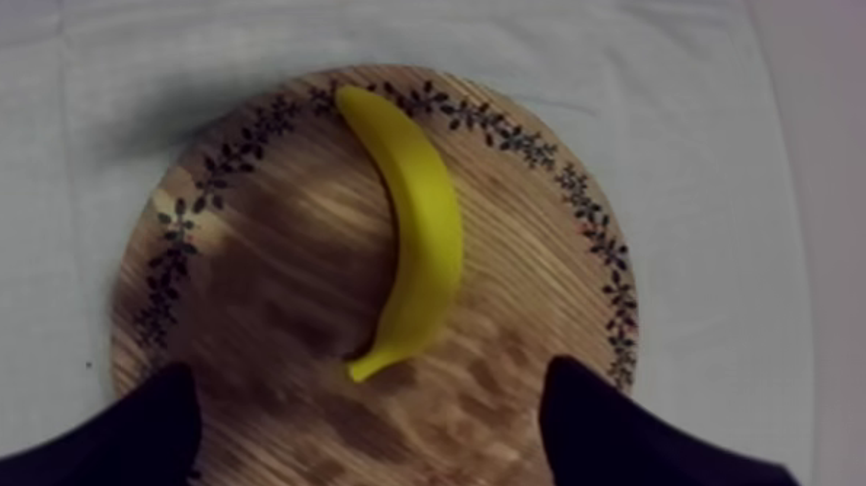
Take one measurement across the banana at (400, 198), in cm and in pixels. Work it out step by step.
True size: about 12.8 cm
Edges: (397, 106), (407, 359)
Apparent size = sqrt((407 - 397)^2 + (359 - 106)^2) = 253 px
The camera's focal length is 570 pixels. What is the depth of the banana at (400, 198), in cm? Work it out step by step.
Distance = focal length * true size / apparent size = 570 * 12.8 / 253 = 28.8 cm
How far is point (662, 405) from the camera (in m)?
0.35
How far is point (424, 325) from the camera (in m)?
0.28
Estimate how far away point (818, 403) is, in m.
0.40
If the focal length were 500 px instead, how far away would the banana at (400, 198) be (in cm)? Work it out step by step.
Distance = focal length * true size / apparent size = 500 * 12.8 / 253 = 25.3 cm
